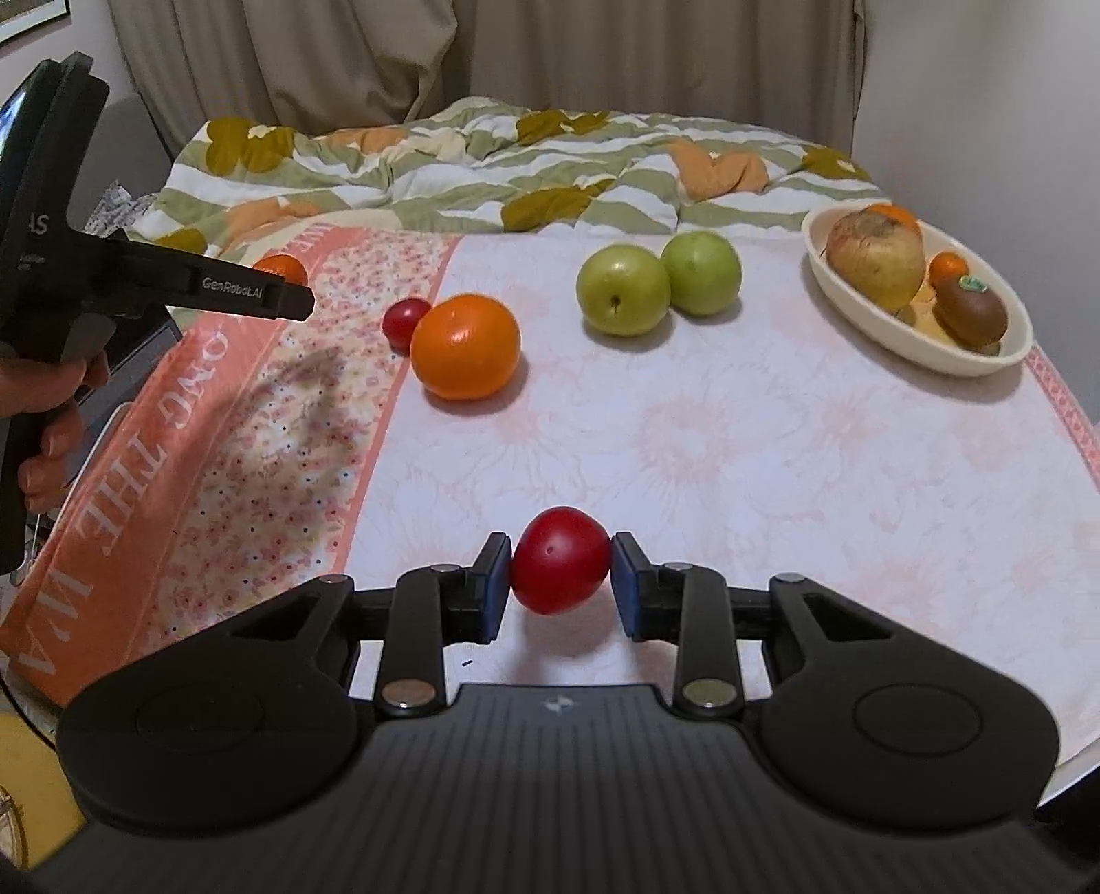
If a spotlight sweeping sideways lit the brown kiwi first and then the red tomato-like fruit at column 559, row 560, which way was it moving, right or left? Left
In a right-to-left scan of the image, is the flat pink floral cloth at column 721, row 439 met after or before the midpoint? Before
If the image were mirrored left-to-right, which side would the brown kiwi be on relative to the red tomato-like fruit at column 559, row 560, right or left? Left
